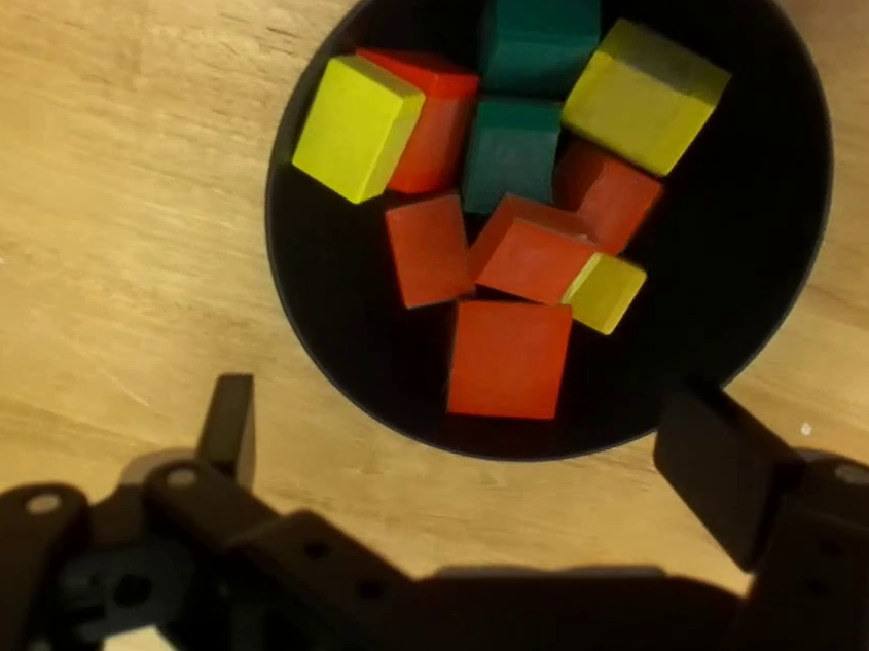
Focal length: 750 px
<question>If this shot were displayed unmirrored, unlike a selfie preview, is the yellow block at <648, 89> on the right or left of the red block at <511, 333>?
A. left
B. right</question>
<answer>B.</answer>
<question>If the image were wrongly displayed as its mirror image, which way would one look from the green block at <515, 125> to find the yellow block at <648, 89>, right or left?
A. left
B. right</question>
<answer>A.</answer>
